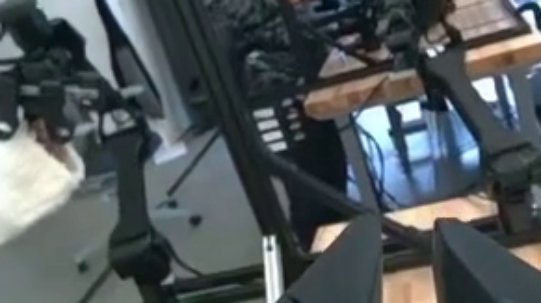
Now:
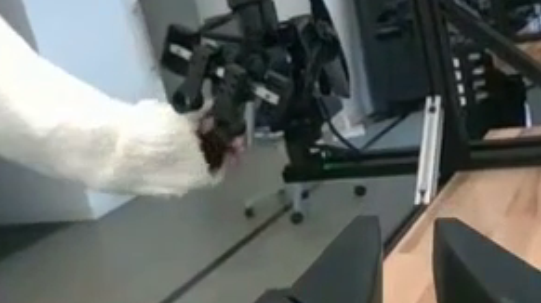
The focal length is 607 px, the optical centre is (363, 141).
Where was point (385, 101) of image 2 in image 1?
[201, 112]
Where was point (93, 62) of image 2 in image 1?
out of view
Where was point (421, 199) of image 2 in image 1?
out of view
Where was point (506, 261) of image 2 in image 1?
on the gripper
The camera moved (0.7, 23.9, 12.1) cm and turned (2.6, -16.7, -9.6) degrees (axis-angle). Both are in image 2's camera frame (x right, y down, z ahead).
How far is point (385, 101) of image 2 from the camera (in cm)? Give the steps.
Same point in image 1: (201, 112)
Lens distortion: small
Corrected for the turn = (201, 112) rotated by (-2.6, 16.7, 9.6) degrees = (385, 129)
Shift in y = 129 − 101 = 28 px
Pixels from centre = 129 − 141 = -12 px
Depth = (focal length × move down − pixels from centre × move ahead) ÷ shift = (607 × 23.9 − (-12) × 12.1) ÷ 28 = (14507.3 − (-145.2)) ÷ 28 = 14652.5 ÷ 28 = 523.3 cm
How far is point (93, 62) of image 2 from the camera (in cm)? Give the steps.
Same point in image 1: out of view, so can't triangulate
Depth by eye ≈ 395.8 cm
